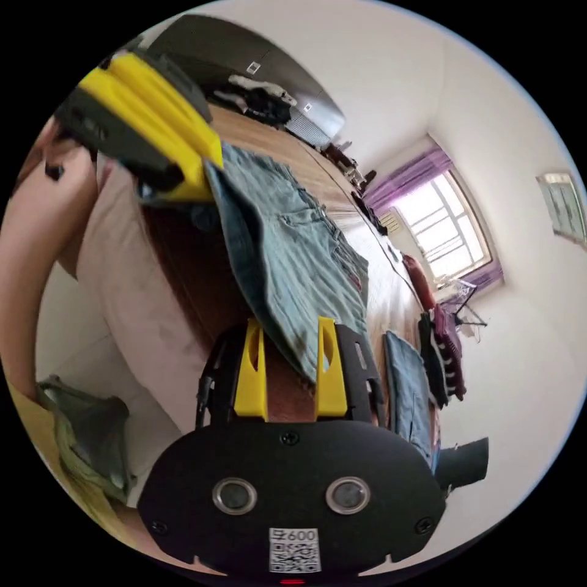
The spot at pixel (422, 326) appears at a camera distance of 80.4 cm.
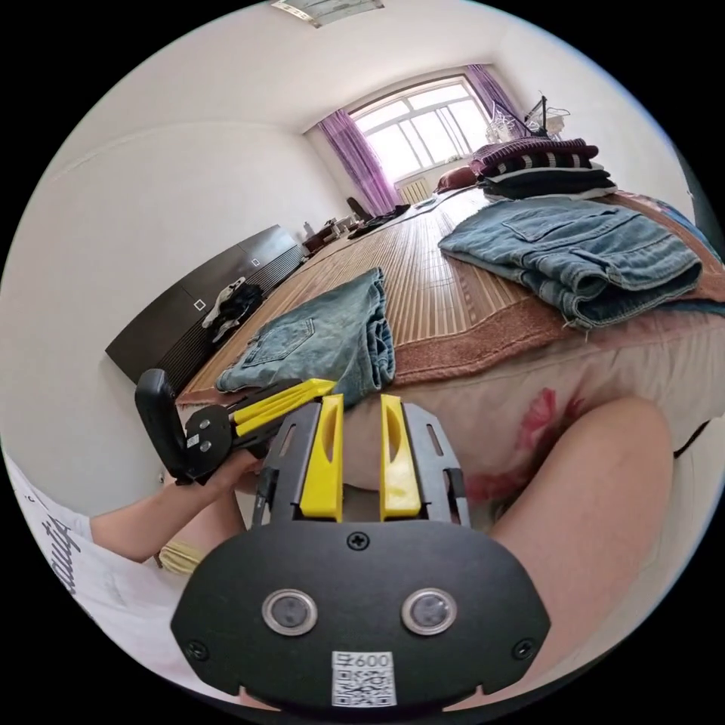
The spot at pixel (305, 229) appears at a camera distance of 282.7 cm.
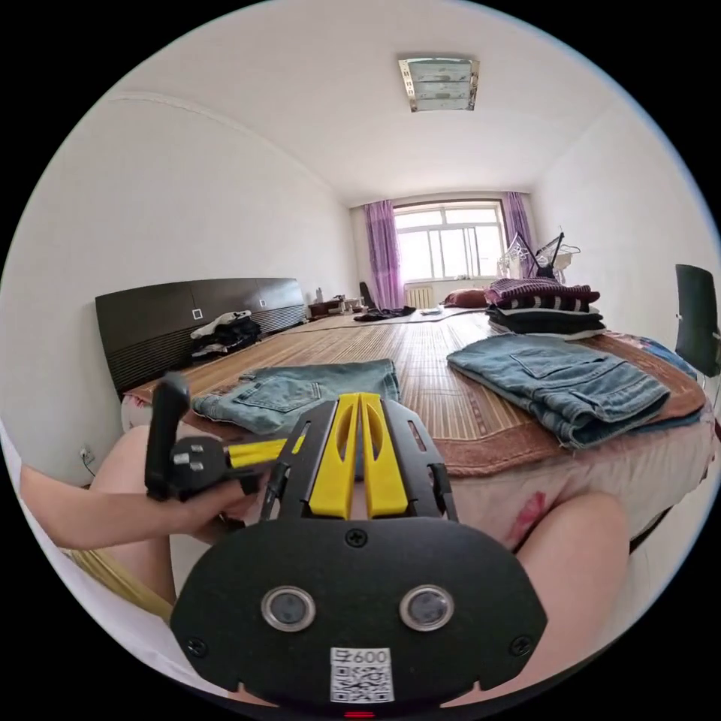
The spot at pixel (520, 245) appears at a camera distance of 262.6 cm.
